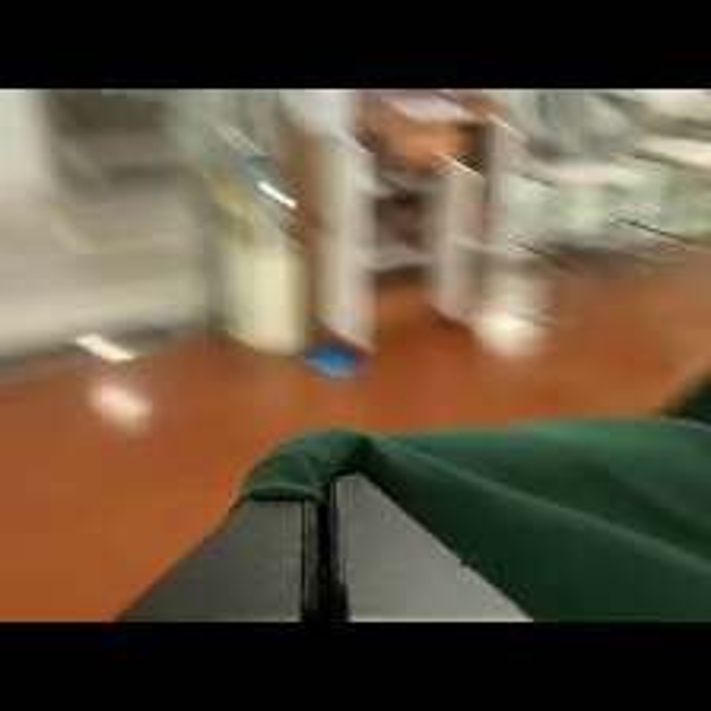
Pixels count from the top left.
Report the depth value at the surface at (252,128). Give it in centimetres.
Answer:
About 342.2 cm
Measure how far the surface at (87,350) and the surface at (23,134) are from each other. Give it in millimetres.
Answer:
About 1049 mm
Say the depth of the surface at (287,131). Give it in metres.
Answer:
About 3.402 m
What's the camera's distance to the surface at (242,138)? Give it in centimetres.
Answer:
About 344.7 cm
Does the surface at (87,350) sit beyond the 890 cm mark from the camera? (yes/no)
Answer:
No
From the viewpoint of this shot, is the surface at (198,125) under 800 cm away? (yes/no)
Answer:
Yes
